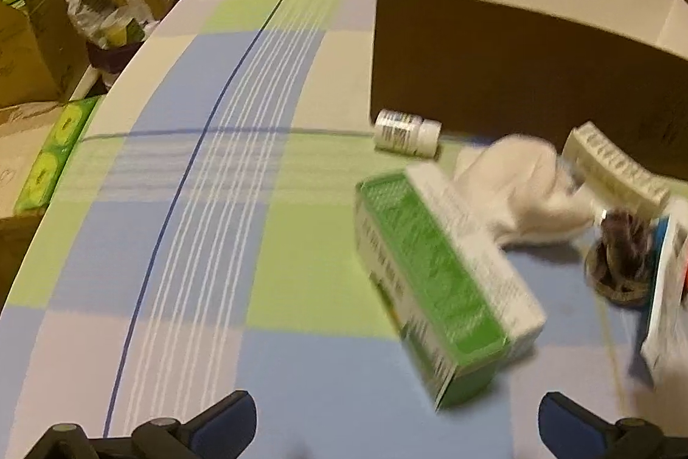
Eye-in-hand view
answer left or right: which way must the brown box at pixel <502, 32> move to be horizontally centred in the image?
left

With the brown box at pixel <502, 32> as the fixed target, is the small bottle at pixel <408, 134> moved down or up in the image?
up

